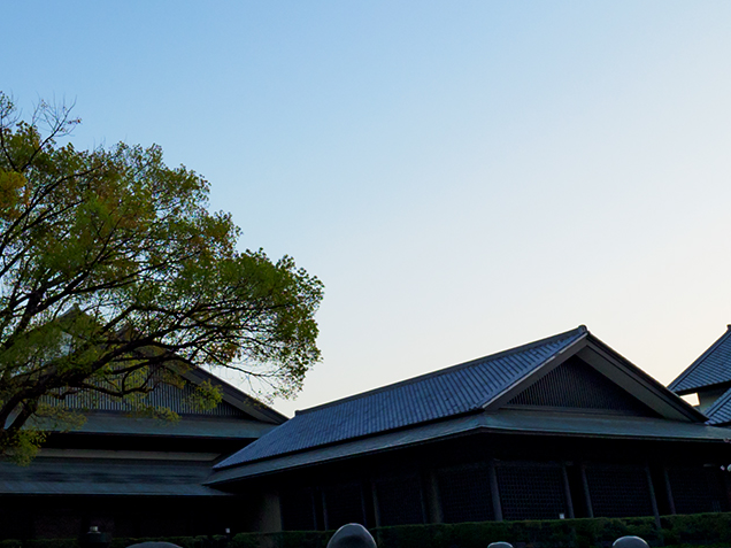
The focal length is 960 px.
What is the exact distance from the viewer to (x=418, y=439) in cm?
3146

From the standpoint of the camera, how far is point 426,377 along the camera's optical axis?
4018cm

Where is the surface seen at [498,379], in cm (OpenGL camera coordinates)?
(404, -361, -3495)

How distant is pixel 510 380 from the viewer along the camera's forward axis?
34.0 metres

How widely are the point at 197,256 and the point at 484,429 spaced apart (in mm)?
10345

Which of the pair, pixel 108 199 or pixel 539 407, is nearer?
pixel 108 199

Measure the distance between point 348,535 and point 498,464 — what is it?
1475 cm

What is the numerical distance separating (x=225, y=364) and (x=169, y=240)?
3.68 m

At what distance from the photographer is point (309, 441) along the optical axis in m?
38.0

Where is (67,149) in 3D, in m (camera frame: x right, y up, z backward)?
(-8.17, 3.42, -25.20)

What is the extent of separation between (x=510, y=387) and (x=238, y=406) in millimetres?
17873

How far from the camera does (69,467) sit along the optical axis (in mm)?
39072

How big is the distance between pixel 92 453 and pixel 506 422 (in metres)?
19.3

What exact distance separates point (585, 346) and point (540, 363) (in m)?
2.52

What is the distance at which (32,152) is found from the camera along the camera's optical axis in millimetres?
25018

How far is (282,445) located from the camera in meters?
39.8

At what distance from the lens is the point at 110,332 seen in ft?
81.1

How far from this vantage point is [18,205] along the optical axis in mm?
24276

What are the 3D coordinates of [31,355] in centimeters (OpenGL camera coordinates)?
(-860, -213, -2352)

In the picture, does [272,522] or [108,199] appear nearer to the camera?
[108,199]
